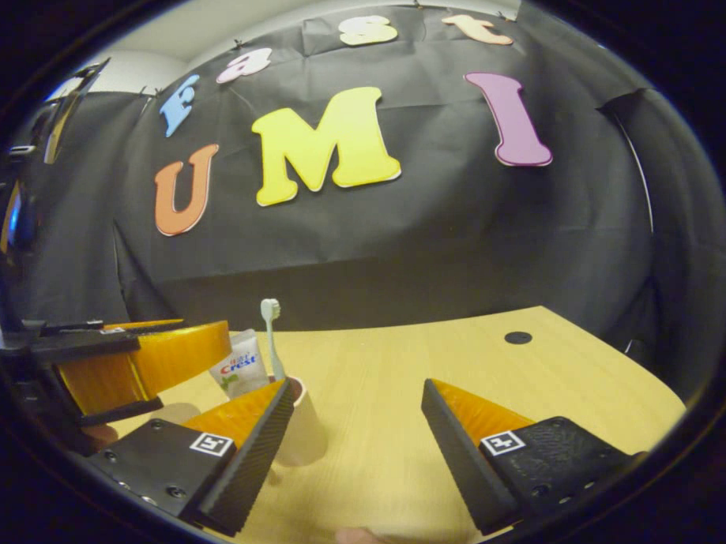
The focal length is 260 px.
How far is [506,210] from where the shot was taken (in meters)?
0.46

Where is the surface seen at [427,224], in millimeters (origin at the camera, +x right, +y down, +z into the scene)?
(133, -110, 498)

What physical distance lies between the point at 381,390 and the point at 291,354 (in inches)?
8.91

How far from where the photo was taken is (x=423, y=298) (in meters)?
0.54

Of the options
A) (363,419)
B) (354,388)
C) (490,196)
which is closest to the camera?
(363,419)

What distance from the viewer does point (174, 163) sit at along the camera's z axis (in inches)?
24.40

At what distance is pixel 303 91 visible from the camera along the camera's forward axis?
0.52m

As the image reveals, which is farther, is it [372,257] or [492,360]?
[372,257]

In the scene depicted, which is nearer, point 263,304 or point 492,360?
point 263,304

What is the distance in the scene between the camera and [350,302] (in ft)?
1.87

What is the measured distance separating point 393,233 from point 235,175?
469mm

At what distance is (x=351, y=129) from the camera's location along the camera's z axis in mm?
506

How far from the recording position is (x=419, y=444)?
0.682ft

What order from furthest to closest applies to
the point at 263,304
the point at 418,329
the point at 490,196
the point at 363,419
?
the point at 418,329, the point at 490,196, the point at 363,419, the point at 263,304

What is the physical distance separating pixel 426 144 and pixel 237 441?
23.14 inches

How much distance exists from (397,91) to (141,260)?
3.341 ft

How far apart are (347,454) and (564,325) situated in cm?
47.6

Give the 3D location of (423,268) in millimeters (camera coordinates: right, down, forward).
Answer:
(129, -8, 525)

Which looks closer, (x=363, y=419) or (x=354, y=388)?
(x=363, y=419)

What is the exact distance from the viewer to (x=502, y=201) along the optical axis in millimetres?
452

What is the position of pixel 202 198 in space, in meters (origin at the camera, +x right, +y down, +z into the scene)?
(-0.472, -0.250, 0.609)

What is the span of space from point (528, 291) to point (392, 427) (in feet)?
1.51

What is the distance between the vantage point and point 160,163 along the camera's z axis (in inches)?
24.75
